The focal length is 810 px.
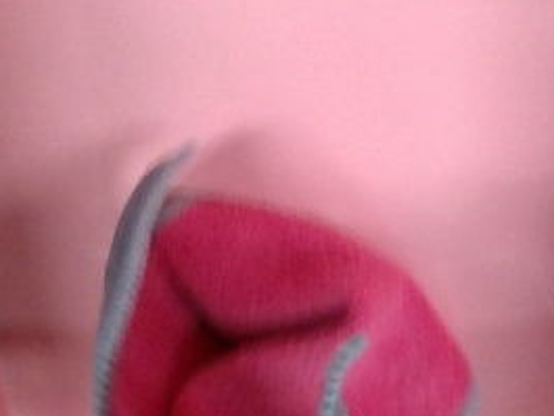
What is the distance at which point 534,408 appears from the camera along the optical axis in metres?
0.278

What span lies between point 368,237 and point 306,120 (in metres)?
0.043

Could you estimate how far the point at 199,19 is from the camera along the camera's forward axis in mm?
218

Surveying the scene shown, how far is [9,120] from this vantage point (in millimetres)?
235

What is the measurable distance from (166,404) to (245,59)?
92 mm

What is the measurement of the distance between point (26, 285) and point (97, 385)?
7.9 centimetres

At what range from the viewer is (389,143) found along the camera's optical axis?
9.12 inches

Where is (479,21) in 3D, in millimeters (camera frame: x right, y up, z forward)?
(55, 50, 213)

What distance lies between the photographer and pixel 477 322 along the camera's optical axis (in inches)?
10.29

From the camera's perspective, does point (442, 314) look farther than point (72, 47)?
Yes

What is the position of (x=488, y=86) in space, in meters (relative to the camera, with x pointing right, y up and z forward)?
(0.059, 0.034, 0.221)

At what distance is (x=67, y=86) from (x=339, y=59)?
0.244ft

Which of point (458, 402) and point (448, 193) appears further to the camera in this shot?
point (448, 193)

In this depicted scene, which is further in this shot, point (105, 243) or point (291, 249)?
point (105, 243)

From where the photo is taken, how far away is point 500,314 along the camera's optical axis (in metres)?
0.260

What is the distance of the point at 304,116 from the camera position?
22.9 cm

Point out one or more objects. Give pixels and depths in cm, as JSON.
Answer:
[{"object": "cloth", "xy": [260, 377], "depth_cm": 19.3}]

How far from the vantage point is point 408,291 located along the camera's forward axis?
0.220 m
